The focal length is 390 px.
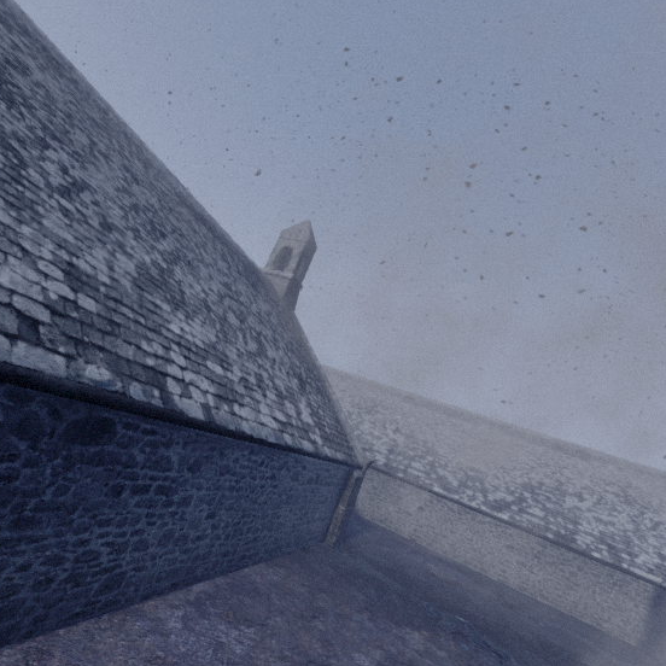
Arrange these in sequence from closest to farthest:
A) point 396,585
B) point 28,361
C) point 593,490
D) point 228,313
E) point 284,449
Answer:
point 28,361
point 284,449
point 228,313
point 396,585
point 593,490

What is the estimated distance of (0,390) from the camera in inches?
144

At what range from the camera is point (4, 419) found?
3.74 meters

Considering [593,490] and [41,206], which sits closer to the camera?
[41,206]

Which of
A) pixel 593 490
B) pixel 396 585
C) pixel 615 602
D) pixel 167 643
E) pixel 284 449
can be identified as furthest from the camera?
pixel 593 490

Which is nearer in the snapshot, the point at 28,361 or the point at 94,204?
the point at 28,361

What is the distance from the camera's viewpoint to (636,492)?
75.9ft

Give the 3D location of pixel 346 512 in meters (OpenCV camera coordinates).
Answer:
(0.51, 6.64, 14.55)

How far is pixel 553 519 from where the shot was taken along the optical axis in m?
21.0

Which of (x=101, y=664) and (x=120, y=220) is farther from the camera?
(x=120, y=220)

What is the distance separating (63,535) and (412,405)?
27.2 meters

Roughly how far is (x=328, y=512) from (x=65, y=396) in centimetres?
1152

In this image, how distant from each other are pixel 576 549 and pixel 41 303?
79.2ft

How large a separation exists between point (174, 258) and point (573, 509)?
24.1 meters

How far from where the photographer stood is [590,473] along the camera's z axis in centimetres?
2446

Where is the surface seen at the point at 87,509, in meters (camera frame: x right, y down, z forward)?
(-3.06, 2.20, 4.84)

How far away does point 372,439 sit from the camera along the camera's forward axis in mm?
25899

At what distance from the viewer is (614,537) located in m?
20.2

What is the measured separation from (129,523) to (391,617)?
735cm

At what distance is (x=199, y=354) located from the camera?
7263mm

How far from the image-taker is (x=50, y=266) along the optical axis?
468 centimetres

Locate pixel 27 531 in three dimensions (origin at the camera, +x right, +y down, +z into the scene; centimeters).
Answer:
(-333, 215, 423)

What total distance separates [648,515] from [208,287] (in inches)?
1029
